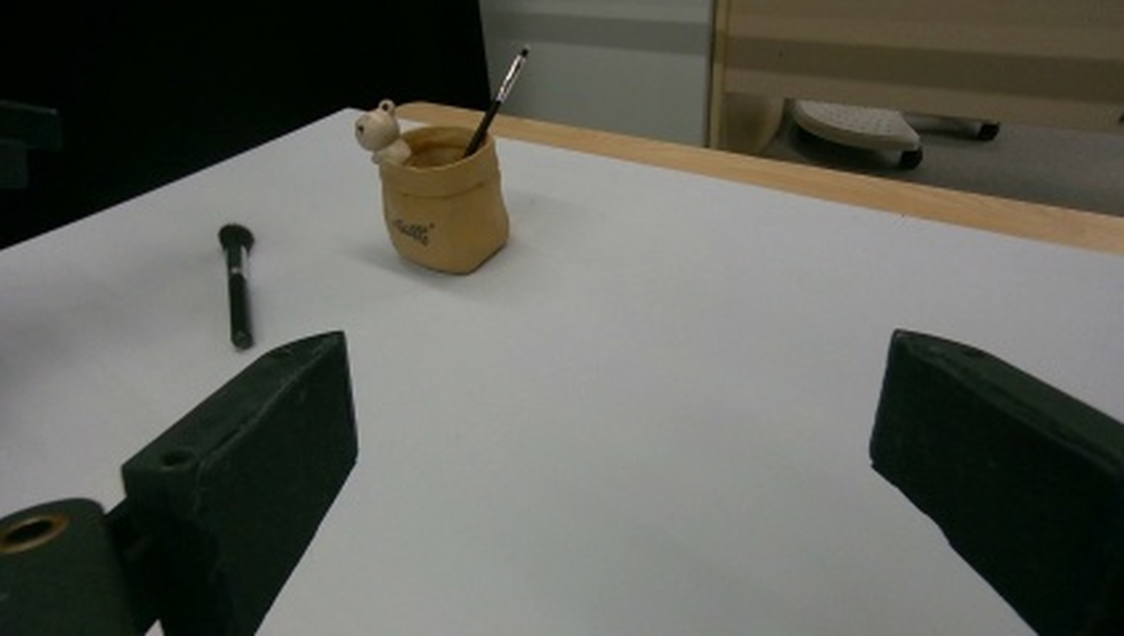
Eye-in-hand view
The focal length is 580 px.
the cup seen at (444, 197), width
(Unit: cm)
7.3 cm

